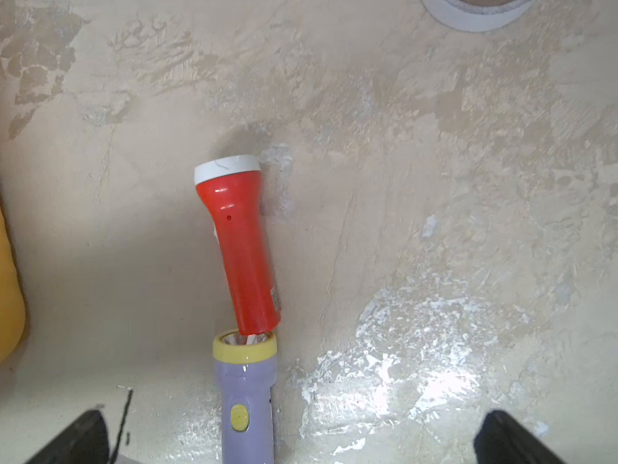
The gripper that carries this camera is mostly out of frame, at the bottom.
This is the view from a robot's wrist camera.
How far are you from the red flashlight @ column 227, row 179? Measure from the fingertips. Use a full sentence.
The gap from the gripper tips to the red flashlight @ column 227, row 179 is around 18.6 centimetres.
